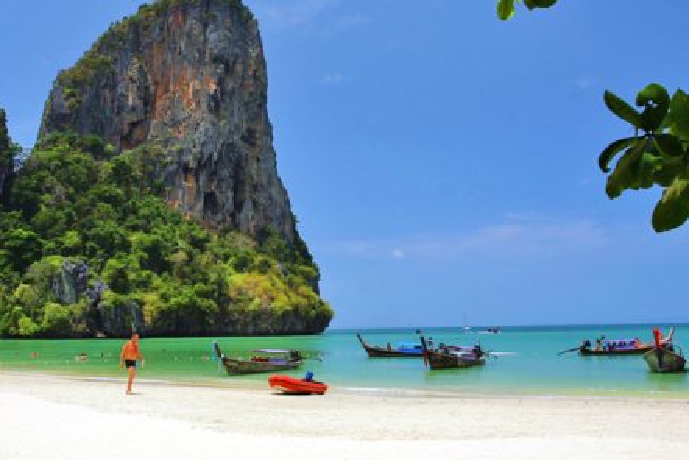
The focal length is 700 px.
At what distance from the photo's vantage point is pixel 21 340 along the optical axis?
61009mm

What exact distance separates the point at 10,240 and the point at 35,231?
300 centimetres

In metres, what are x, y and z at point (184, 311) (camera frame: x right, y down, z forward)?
(-16.40, 7.99, 69.62)

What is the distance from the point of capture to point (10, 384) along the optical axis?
2005 cm

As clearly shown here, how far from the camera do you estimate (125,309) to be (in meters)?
65.2

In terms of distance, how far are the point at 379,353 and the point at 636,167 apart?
4319 centimetres

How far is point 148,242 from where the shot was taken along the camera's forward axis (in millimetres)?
71237

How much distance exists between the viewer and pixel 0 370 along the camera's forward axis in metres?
27.2

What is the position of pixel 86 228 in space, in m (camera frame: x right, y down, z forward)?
(-27.74, -0.26, 72.02)

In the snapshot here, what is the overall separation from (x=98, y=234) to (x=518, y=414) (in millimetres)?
63563

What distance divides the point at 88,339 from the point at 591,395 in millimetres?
53072

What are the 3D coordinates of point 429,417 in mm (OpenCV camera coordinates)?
(1449, 3370, 13326)

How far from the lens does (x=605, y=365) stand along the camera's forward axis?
124 feet

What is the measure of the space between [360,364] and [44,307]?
3587 centimetres

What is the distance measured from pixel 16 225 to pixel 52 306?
14.4 meters

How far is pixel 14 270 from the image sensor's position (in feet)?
220

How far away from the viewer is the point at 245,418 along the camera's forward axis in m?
12.2

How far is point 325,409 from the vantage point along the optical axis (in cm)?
1433
